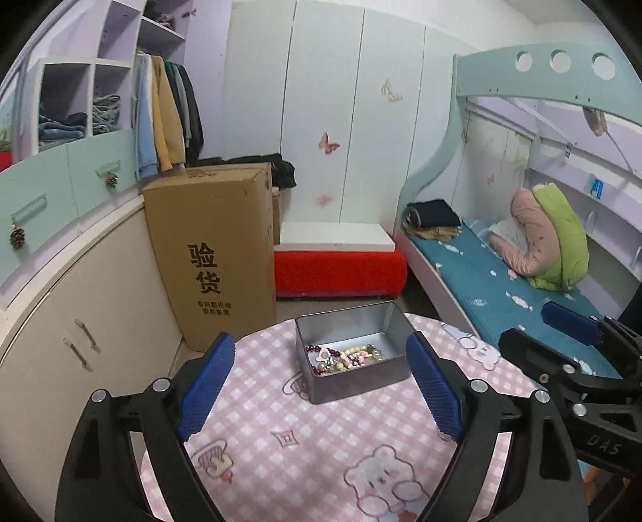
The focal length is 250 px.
Compute the depth of the pink checked cloth @ (321, 446) in camera coordinates. Roughly is fine. -> 23 cm.
Compute the depth of the grey metal tin @ (356, 381) in camera coordinates. Roughly is fine. -> 26 cm.
Compute the depth of the bed @ (501, 289) in camera coordinates. Roughly is fine. -> 100 cm.
Compute the depth of the tall cardboard box @ (212, 252) in camera coordinates. Roughly is fine. -> 83 cm.
Compute the depth of pixel (120, 267) in camera coordinates. Roughly is fine. -> 61 cm.
Compute the depth of pixel (131, 324) in camera coordinates. Roughly is fine. -> 66 cm.
